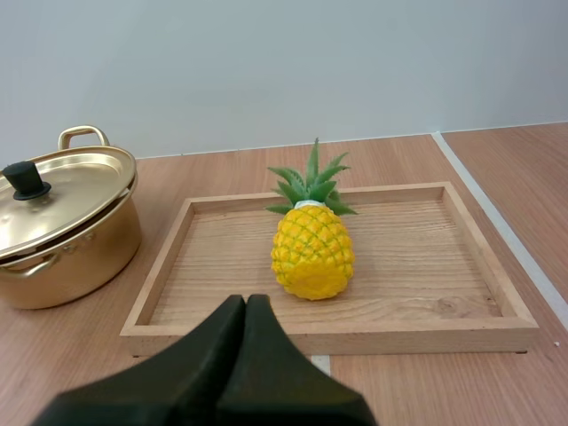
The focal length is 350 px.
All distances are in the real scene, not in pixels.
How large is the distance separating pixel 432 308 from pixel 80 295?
27.7cm

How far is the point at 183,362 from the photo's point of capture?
0.067 metres

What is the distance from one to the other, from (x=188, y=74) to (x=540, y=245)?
16.03 inches

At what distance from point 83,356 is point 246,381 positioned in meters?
0.244

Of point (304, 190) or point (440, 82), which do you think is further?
point (440, 82)

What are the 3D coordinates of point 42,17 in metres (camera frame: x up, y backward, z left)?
(0.223, -0.382, 0.273)

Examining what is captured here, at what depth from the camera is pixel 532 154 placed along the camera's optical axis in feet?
1.273

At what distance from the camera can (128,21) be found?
0.381 meters

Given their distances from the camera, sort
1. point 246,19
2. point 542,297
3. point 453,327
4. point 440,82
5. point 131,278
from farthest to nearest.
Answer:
point 440,82, point 246,19, point 131,278, point 542,297, point 453,327

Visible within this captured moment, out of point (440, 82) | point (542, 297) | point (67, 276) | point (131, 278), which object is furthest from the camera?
point (440, 82)

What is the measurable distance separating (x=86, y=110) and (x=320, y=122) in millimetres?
312

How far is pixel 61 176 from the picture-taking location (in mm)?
316

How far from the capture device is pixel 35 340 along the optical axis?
10.33 inches

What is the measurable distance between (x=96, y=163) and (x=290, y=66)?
0.794 feet

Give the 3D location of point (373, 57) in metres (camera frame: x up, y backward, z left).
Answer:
(0.186, -0.399, -0.101)

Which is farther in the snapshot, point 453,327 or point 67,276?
point 67,276

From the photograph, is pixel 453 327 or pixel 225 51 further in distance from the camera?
pixel 225 51

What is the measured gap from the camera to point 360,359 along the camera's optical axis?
8.66 inches

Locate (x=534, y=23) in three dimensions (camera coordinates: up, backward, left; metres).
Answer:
(0.210, -0.371, -0.270)

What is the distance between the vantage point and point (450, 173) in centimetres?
37.7

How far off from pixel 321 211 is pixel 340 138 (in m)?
0.251

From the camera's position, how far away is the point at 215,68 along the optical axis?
1.355ft

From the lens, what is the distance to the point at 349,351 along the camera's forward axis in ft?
0.724
